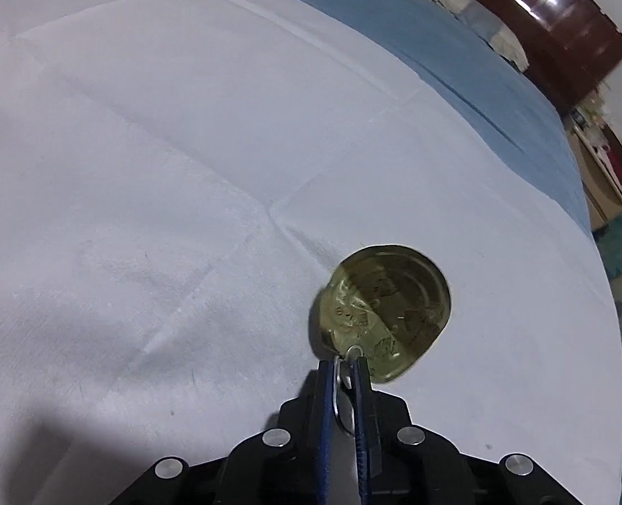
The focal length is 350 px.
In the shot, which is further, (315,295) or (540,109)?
(540,109)

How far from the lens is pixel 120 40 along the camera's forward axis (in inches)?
7.36

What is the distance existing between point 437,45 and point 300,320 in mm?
660

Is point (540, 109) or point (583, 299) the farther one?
point (540, 109)

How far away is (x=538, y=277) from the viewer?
0.24 metres

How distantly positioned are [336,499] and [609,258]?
182.0 centimetres

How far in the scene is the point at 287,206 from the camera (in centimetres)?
16.0

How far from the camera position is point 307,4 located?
36.8 cm

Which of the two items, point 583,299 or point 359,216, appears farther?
point 583,299

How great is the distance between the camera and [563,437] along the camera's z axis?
156mm

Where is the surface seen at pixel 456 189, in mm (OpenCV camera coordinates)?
(112, -52, 252)

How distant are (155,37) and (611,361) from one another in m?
0.52

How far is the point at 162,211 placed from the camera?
129 mm

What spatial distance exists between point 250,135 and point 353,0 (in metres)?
0.51

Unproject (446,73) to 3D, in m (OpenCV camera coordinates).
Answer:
(0.204, -0.287, 0.464)

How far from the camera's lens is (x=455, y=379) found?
5.73 inches

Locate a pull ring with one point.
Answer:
(343,379)

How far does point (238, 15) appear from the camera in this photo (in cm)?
27.1
